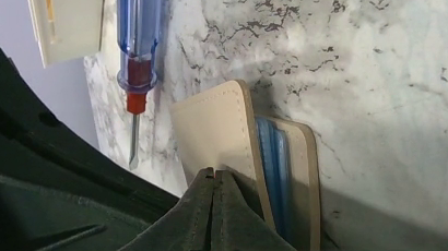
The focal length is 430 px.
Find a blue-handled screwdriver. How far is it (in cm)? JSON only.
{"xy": [138, 1], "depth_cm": 21.1}
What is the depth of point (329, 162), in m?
0.115
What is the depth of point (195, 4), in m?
0.183
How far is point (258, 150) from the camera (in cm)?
13.0
